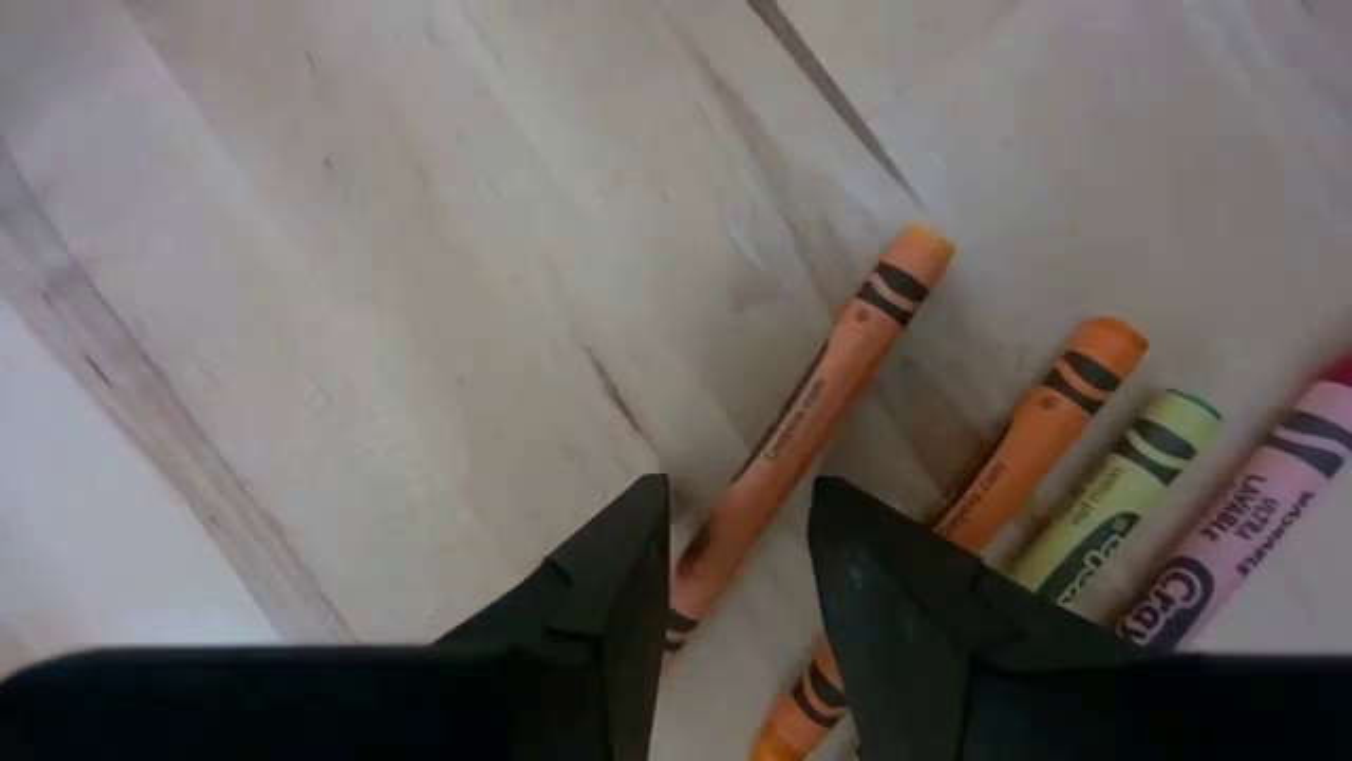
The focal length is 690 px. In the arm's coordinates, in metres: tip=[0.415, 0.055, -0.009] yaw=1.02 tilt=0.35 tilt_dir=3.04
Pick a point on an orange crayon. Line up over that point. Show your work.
Orange crayon: at (803, 442)
Spot straight below the gripper: (745, 506)
Offset right in the image ≈ 0.008 m
Offset up in the image ≈ 0.011 m
Image right, in the arm's axes = (cos(yaw), sin(yaw)) = (cos(1.02), sin(1.02)) = (0.523, 0.852)
Image up, in the arm's axes = (-sin(yaw), cos(yaw)) = (-0.852, 0.523)
Move = offset right * image right + offset up * image up = 0.008 * (0.523, 0.852) + 0.011 * (-0.852, 0.523) = (-0.005, 0.013) m
New position = tip + move = (0.415, 0.055) + (-0.005, 0.013) = (0.410, 0.068) m
Distance to move = sqrt((-0.005)^2 + 0.013^2) = 0.014 m
Lined up before moving (within 0.02 m)? 0.014 < 0.02, so yes
